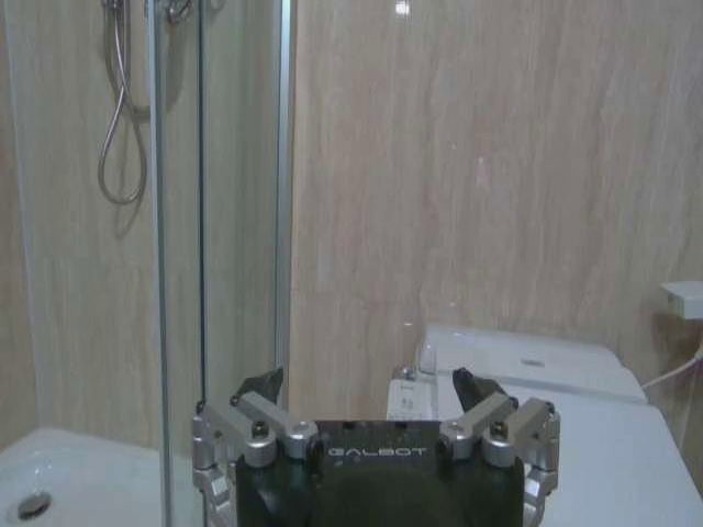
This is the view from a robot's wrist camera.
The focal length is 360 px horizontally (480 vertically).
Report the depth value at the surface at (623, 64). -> 80.2 centimeters
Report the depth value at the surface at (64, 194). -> 107.0 centimeters
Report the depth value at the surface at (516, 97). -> 85.1 centimeters
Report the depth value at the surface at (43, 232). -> 109.5 centimeters
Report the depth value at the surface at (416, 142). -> 89.8 centimeters
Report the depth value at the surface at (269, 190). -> 91.2 centimeters
